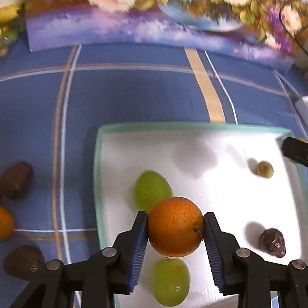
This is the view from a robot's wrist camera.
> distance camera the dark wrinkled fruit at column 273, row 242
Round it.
7 inches
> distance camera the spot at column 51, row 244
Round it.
7 inches
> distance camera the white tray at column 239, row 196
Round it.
9 inches
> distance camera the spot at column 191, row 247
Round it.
4 inches
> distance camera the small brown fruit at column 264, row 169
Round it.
9 inches
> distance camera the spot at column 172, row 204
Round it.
4 inches
